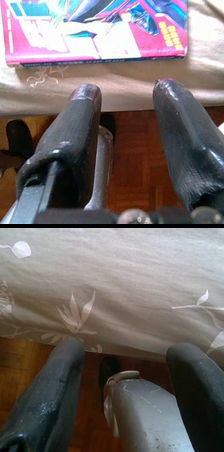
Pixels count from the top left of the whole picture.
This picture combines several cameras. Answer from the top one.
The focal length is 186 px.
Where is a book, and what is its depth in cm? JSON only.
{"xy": [95, 27], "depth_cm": 21.1}
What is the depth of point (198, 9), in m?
0.207
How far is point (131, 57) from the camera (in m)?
0.211
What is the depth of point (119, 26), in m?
0.210
